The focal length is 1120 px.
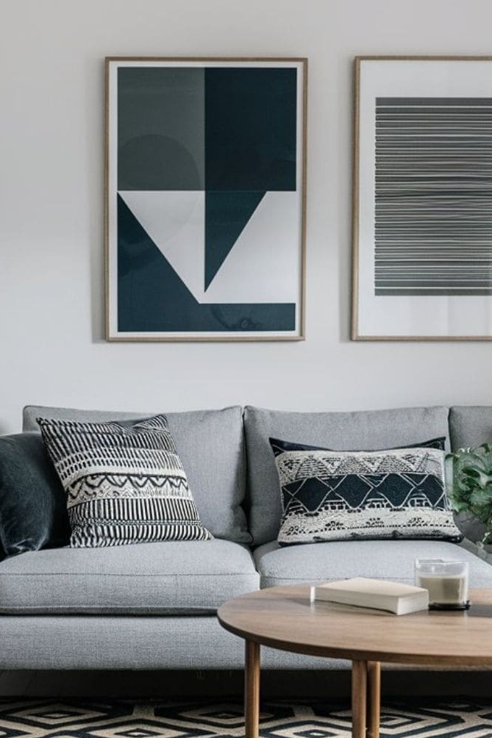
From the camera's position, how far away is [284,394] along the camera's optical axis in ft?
13.2

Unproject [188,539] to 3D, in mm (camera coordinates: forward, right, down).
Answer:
(3361, -174, 519)

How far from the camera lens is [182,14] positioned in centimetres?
405

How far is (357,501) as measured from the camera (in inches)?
134

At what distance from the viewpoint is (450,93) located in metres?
4.05

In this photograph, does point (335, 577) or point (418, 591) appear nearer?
point (418, 591)

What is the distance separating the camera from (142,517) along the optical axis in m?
3.29

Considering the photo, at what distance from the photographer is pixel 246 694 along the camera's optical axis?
2452 mm

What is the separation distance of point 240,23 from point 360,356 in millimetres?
1259

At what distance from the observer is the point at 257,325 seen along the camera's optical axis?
4008 mm

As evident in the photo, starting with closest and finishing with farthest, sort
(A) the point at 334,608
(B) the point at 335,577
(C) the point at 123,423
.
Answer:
(A) the point at 334,608
(B) the point at 335,577
(C) the point at 123,423

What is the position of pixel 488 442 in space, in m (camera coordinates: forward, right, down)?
(3.73, 0.81, 0.24)

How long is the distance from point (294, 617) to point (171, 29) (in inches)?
98.2

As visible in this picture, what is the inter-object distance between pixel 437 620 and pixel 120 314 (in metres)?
2.05

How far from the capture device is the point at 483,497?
234 centimetres

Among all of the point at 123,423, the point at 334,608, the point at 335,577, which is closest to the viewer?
the point at 334,608

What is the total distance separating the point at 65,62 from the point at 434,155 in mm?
1353

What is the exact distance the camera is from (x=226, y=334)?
4.01 meters

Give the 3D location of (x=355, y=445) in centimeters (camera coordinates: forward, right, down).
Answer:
(370, 36, 25)

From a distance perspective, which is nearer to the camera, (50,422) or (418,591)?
(418,591)

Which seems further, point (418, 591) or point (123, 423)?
point (123, 423)

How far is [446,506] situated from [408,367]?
73 cm

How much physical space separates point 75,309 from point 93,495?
941mm
